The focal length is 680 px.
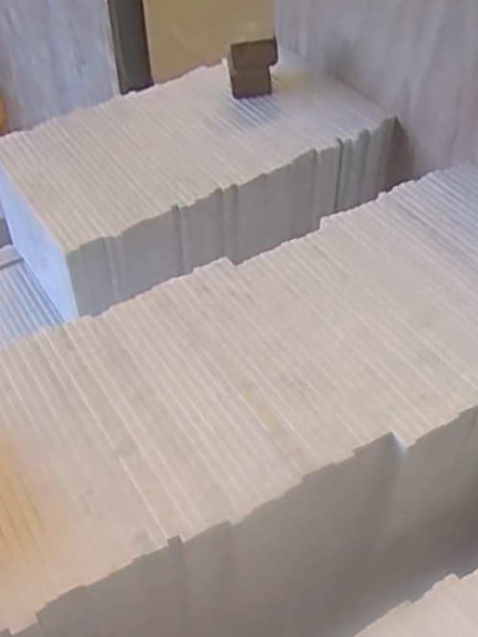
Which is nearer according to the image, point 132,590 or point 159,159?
point 132,590

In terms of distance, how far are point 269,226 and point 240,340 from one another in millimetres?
281

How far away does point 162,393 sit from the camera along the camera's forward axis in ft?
2.133

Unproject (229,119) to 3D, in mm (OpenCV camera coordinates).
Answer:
(-7, -260, 1020)

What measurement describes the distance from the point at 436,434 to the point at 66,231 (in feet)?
1.794

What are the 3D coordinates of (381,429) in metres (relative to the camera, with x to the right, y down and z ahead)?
(0.122, 0.096, 0.570)

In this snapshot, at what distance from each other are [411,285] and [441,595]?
34.6 centimetres

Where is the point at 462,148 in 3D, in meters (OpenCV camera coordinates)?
(0.276, -0.200, 0.874)

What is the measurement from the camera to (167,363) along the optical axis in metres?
0.673

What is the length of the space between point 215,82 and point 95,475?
2.218 feet

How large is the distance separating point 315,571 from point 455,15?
25.24 inches

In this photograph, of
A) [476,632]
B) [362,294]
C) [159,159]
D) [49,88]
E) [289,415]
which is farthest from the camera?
[49,88]

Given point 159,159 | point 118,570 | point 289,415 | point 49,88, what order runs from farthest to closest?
point 49,88
point 159,159
point 289,415
point 118,570

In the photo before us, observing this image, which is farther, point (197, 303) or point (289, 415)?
point (197, 303)

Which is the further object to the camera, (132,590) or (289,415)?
(289,415)

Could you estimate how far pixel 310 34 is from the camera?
1115 millimetres

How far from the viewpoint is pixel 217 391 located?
2.087 feet

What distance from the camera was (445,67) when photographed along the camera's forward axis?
0.875m

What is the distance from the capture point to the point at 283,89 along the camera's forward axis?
3.476 feet

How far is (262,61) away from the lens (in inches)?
40.37

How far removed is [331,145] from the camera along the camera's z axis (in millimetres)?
927

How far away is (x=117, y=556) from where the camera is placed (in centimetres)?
51.4

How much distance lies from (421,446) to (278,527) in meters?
0.144
